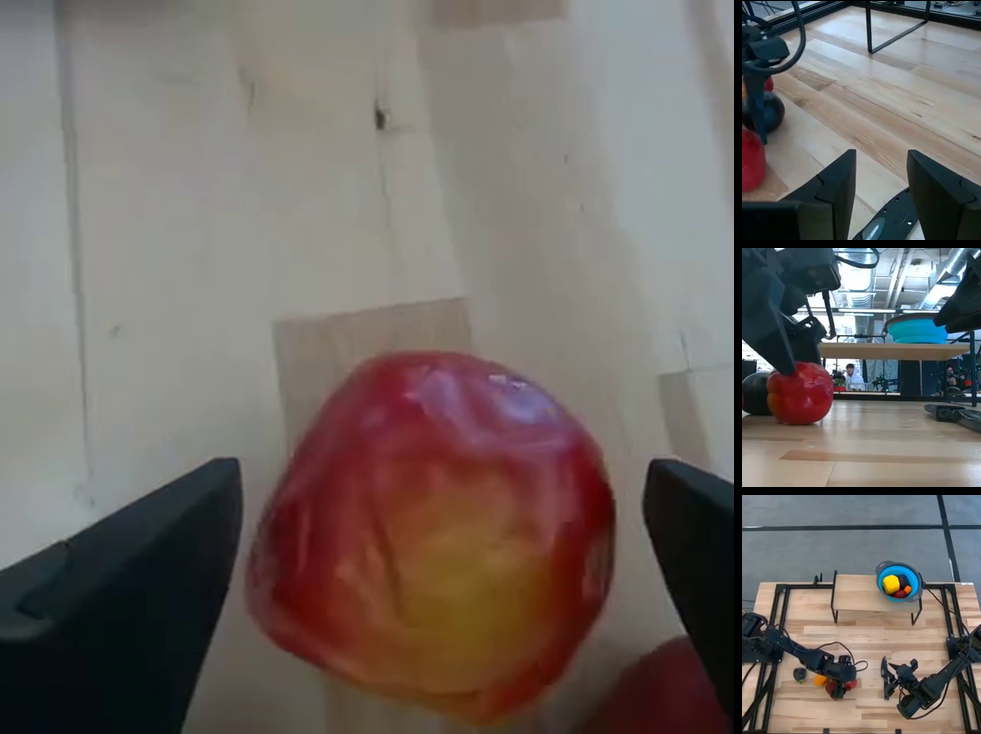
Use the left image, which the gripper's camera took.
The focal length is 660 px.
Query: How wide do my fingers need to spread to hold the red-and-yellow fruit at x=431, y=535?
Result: 0.056m
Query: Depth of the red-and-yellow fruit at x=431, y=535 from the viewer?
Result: 0.097m
